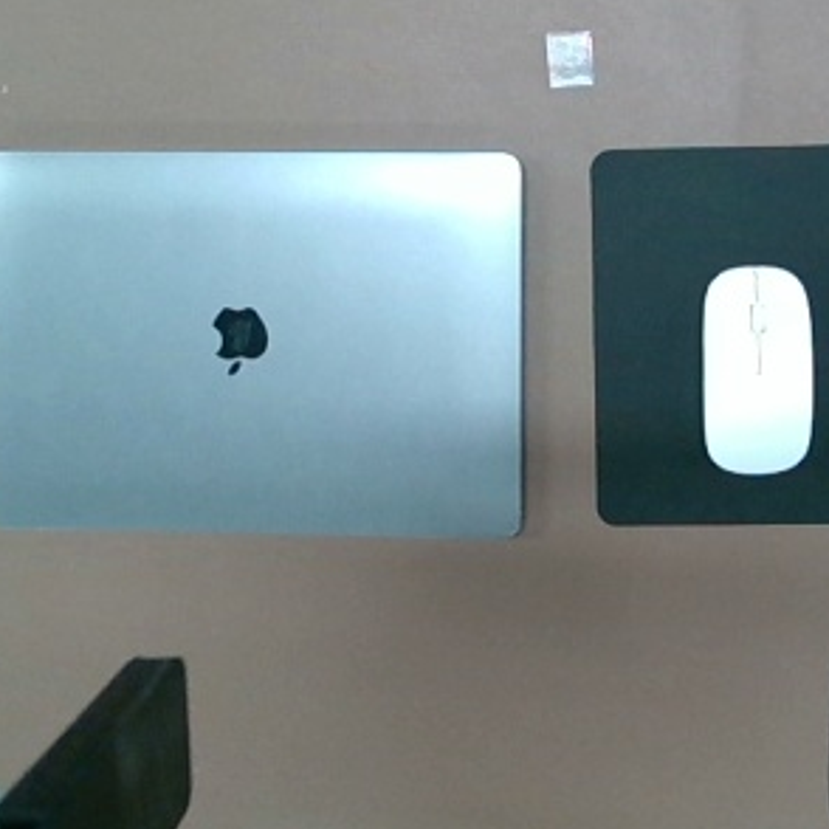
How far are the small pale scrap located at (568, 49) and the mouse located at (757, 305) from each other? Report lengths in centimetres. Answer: around 17.2 cm
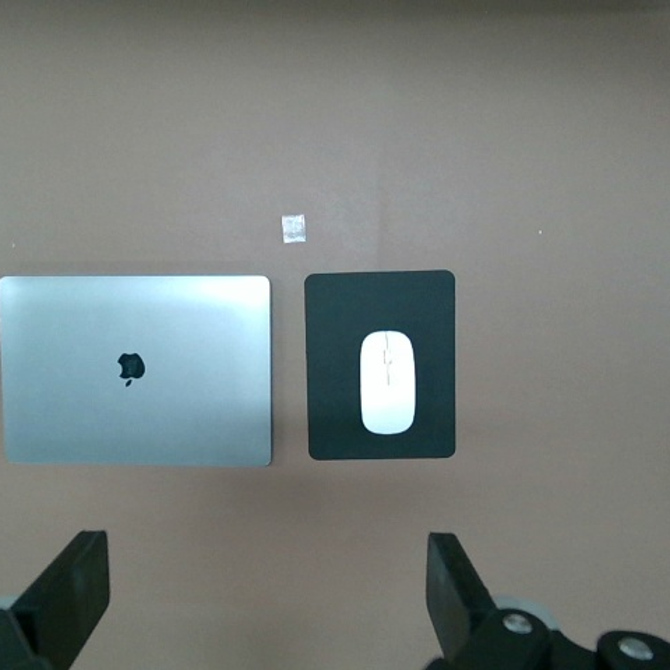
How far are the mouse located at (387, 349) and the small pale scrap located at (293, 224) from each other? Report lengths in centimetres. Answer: around 17.0 cm
